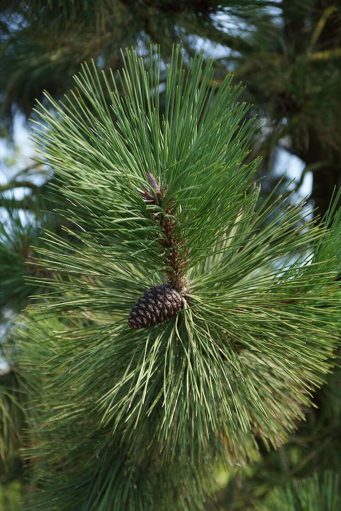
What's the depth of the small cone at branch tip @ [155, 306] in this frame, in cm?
71.9
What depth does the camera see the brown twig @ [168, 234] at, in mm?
713
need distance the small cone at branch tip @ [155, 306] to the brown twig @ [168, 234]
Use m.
0.075
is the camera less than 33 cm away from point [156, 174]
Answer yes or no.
no
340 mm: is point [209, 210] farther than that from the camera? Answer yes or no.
yes
